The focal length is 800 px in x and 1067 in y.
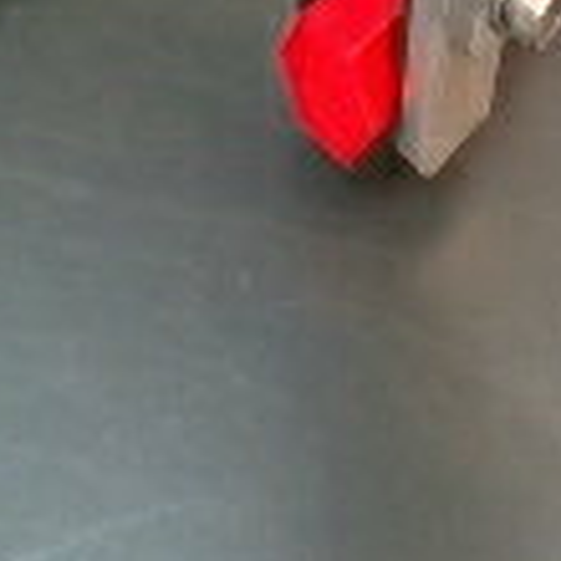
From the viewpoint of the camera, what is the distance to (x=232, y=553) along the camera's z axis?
0.402 ft

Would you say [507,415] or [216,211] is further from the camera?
[216,211]

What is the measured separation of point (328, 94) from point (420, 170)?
0.065 feet

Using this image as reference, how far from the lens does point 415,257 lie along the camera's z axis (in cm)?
14.4

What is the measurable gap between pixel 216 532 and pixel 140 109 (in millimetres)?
70

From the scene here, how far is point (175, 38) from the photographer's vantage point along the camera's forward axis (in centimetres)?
17.3

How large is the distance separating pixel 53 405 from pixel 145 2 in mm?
76

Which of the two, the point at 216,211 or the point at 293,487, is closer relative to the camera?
the point at 293,487

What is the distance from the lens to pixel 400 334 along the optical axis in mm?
138

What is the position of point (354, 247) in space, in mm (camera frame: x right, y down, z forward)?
(14, -5, 146)

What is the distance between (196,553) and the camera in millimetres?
123

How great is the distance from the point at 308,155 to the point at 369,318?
0.031m

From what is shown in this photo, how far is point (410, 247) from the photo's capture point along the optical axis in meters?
0.145

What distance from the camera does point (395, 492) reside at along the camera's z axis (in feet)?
0.410

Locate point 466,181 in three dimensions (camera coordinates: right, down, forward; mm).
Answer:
(36, -14, 151)

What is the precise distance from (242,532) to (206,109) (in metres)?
0.068

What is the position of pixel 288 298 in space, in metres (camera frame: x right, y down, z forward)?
(0.002, 0.002, 0.142)

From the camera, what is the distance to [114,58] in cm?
17.1

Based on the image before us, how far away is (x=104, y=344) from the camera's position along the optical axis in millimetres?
140
